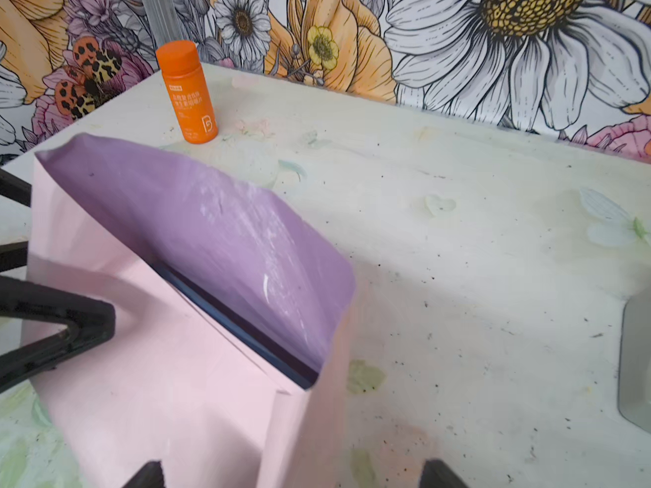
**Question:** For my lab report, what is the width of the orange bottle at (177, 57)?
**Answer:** 4.9 cm

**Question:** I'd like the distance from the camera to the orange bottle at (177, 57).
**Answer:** 41.1 cm

